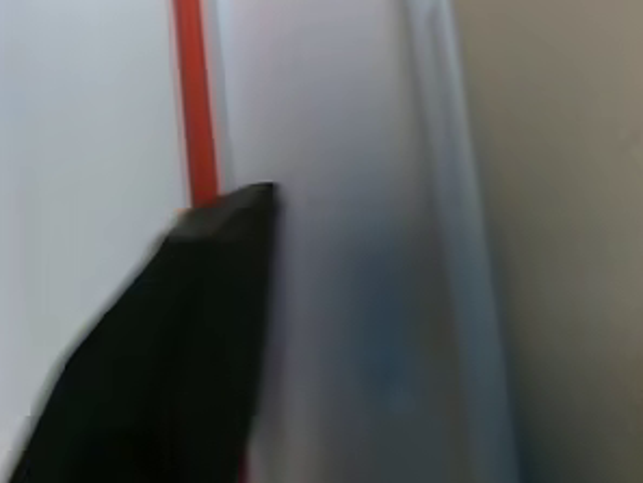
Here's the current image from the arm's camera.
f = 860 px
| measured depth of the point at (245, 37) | 0.136m. |
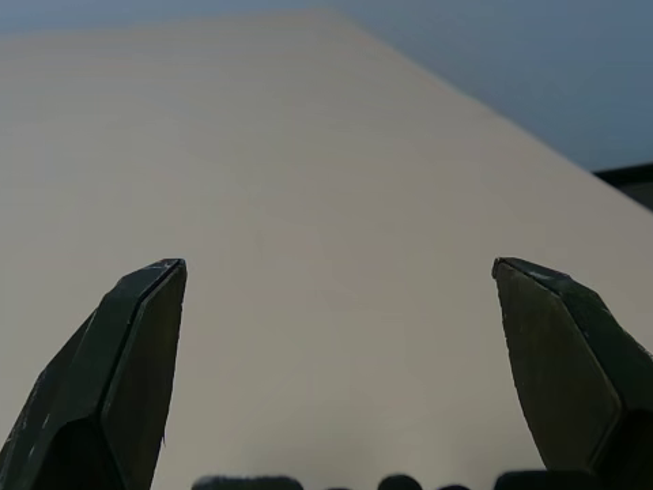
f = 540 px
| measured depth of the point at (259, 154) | 0.462m. |
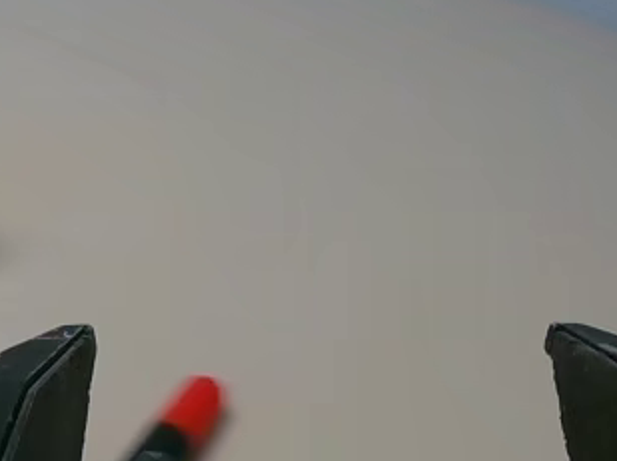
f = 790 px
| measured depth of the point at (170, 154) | 0.405m. |
